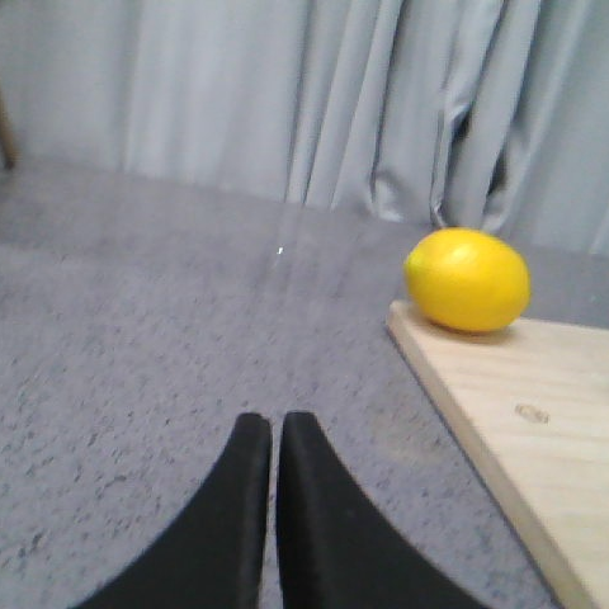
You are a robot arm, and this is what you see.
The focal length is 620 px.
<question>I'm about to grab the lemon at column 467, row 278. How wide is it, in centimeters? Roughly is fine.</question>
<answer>~8cm</answer>
